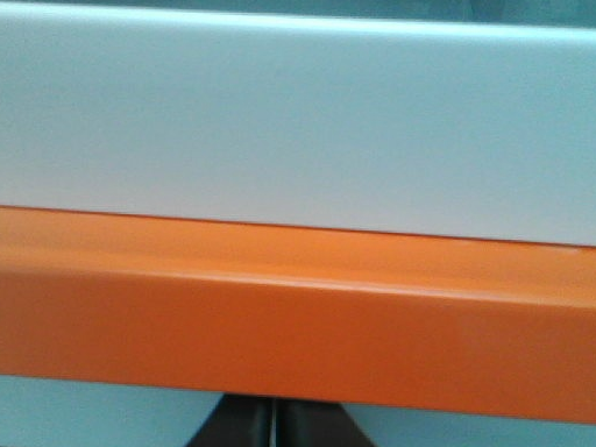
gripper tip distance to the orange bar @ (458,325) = 2 inches.
